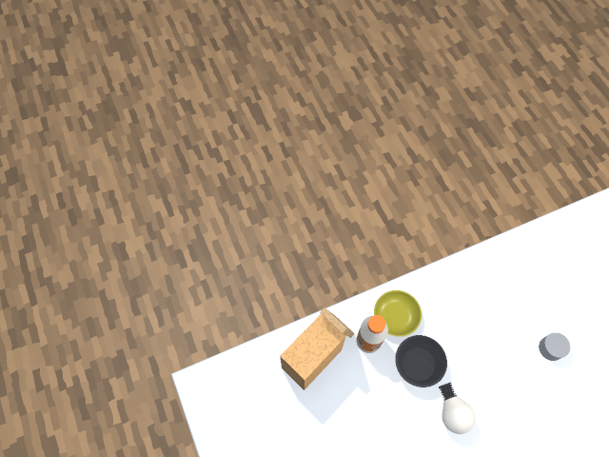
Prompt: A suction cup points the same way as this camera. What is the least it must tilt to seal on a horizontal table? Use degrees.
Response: 25

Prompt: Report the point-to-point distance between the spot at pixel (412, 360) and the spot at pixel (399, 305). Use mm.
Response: 111

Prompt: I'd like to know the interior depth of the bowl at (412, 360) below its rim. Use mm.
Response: 29

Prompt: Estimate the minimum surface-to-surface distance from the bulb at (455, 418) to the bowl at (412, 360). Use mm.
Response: 7

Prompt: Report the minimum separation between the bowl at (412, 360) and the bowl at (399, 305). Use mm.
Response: 9

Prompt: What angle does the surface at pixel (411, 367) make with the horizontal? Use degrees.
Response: 0

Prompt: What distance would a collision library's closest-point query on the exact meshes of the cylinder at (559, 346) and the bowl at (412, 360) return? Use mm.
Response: 191

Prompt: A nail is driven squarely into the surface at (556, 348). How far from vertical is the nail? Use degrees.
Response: 0

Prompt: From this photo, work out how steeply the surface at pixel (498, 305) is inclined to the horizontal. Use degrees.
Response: 0

